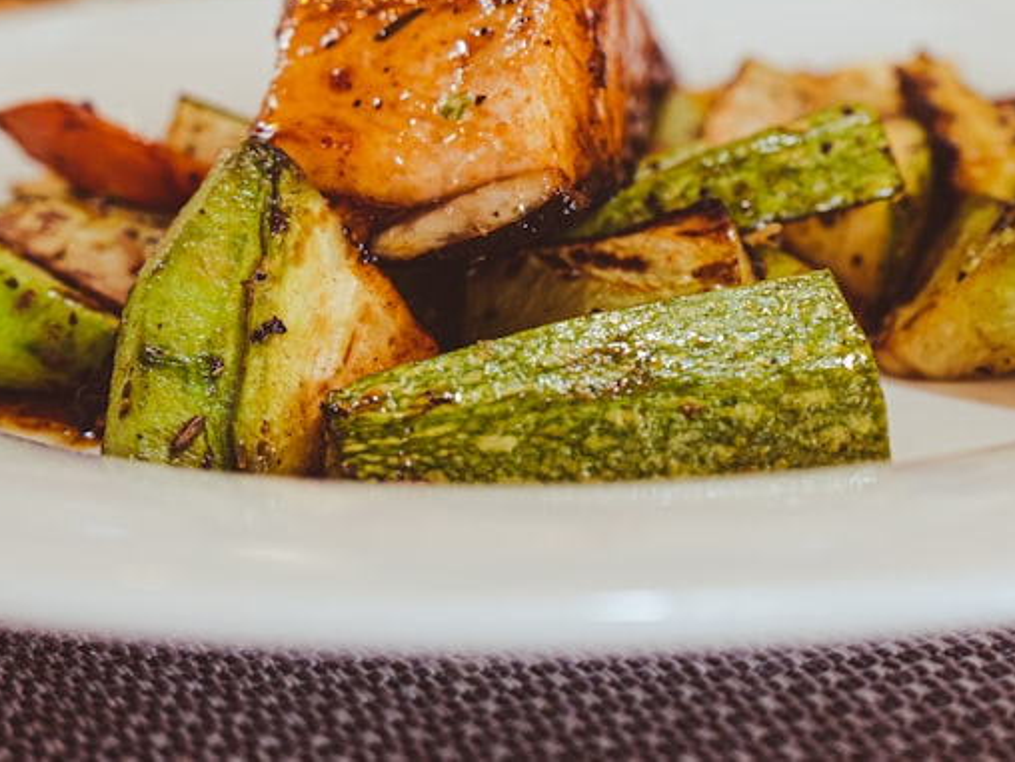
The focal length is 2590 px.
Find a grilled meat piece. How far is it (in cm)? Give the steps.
Position in the image: (462, 81)
Opposite edges: (262, 105), (662, 57)
Span in pixels = sqrt((662 - 262)^2 + (105 - 57)^2) = 403 px
Real span: about 5.7 cm
Distance = focal length * real span / span in pixels = 2590 * 5.7 / 403 = 36.6 cm
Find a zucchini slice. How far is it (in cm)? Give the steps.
Position in the image: (628, 397)
Opposite edges: (328, 429), (876, 369)
Span in pixels = sqrt((876 - 328)^2 + (429 - 369)^2) = 551 px
Real span: about 6.8 cm
Distance = focal length * real span / span in pixels = 2590 * 6.8 / 551 = 32.0 cm
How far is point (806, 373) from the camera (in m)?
0.322
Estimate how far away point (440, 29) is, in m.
0.368
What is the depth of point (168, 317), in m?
0.332
